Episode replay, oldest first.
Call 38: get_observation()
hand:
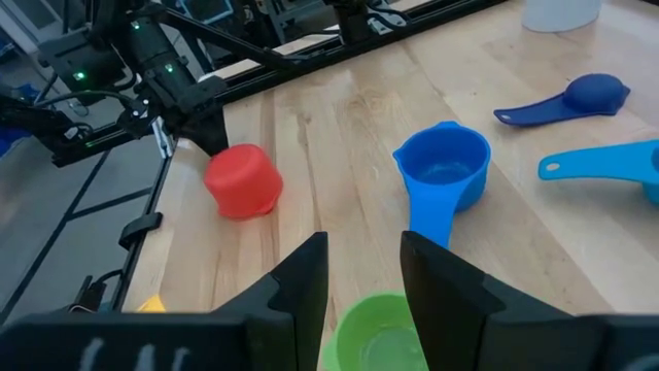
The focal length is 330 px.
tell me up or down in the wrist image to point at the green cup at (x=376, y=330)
Down.

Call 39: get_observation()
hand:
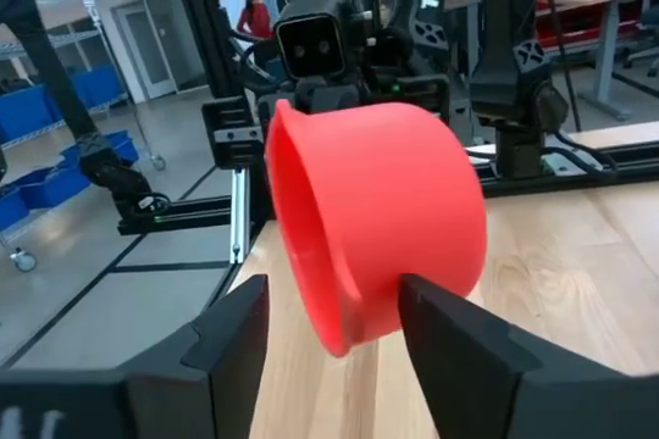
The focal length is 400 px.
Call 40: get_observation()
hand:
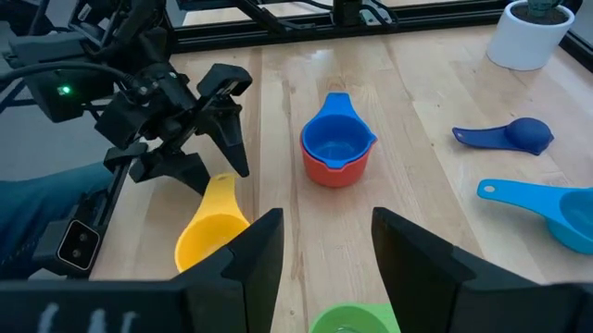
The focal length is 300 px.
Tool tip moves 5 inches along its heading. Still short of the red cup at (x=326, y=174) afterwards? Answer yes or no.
Yes.

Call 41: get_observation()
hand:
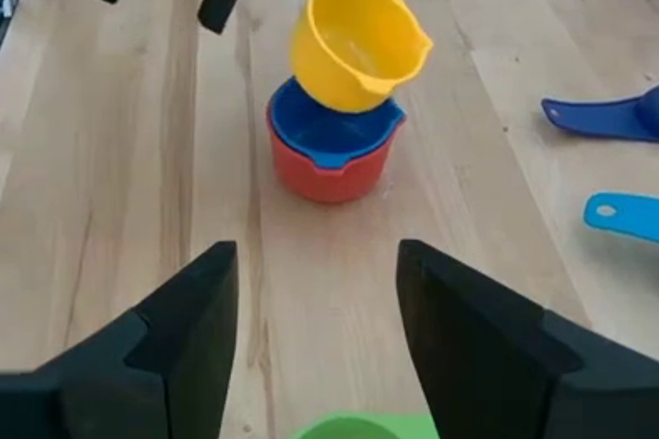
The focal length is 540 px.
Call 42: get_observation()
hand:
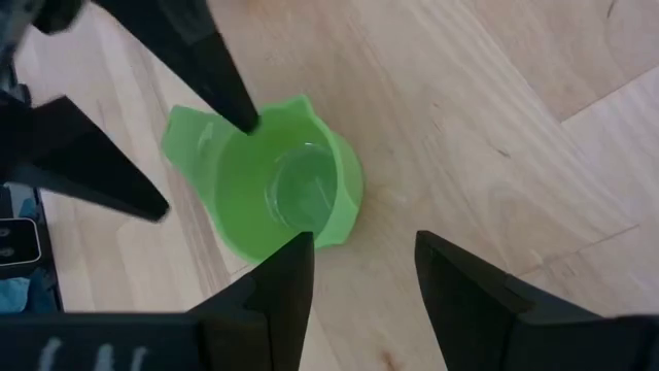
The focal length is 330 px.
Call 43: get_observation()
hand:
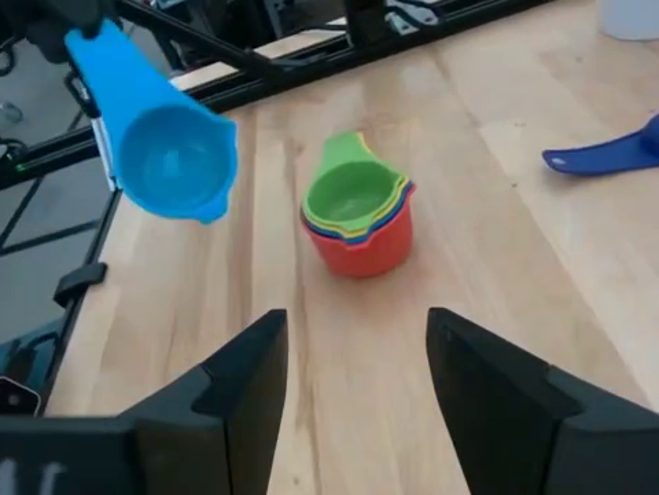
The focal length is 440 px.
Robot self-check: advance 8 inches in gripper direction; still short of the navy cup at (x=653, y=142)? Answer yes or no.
Yes.

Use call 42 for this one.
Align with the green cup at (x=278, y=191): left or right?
Left.

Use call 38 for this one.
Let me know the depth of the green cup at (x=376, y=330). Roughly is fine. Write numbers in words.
Nine inches.

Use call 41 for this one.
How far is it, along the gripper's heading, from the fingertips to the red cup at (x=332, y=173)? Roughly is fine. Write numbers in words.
Eight inches.

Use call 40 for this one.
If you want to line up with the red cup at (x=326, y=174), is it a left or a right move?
Right.

